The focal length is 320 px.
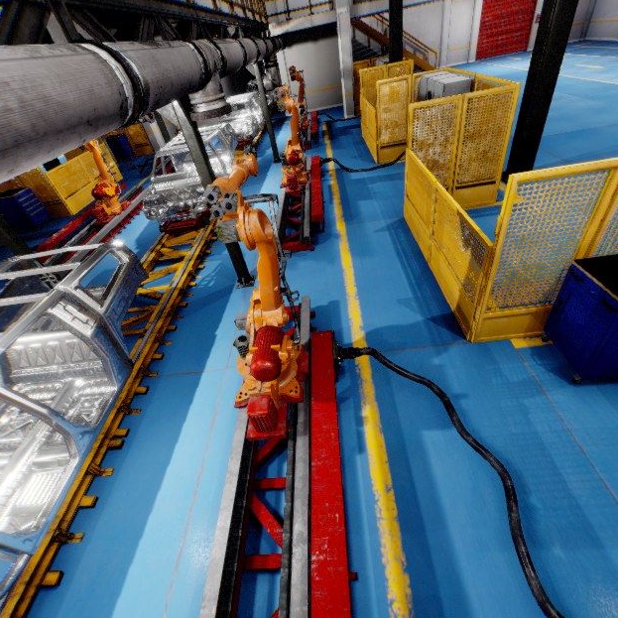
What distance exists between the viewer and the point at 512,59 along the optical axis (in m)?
22.2

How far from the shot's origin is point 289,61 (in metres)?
18.0

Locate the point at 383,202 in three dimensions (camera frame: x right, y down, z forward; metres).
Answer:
(1.91, -2.73, 8.11)

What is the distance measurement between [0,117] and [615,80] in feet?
68.0

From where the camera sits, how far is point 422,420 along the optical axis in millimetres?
3636

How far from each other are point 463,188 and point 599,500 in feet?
19.9

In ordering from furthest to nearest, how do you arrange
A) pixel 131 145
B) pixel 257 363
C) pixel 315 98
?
pixel 315 98, pixel 131 145, pixel 257 363

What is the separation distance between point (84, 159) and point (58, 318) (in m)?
12.5

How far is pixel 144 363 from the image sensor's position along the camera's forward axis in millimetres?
5011

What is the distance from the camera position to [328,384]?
349cm

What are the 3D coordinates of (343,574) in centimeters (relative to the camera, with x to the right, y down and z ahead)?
(25, 188, 226)

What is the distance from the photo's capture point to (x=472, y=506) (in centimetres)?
294

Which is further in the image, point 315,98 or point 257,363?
point 315,98

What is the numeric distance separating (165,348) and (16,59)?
4372mm

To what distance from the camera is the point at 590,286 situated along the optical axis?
3214 millimetres

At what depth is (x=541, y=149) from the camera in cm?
905

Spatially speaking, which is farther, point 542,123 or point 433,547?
point 542,123

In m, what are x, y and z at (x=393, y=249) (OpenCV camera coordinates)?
(1.71, -1.21, 6.41)

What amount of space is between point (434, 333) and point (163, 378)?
408 centimetres

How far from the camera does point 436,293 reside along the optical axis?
17.1ft

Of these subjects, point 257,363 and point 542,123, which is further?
point 542,123

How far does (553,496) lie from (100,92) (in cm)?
470

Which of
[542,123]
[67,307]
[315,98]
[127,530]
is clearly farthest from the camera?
[315,98]
